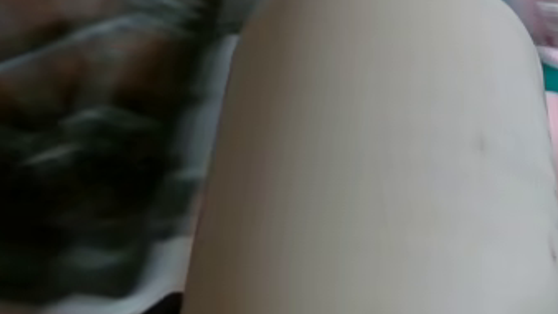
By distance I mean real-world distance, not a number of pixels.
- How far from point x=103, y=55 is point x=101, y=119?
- 3.5 centimetres
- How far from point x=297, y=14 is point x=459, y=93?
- 3.0 centimetres
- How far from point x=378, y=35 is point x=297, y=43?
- 1.3 centimetres
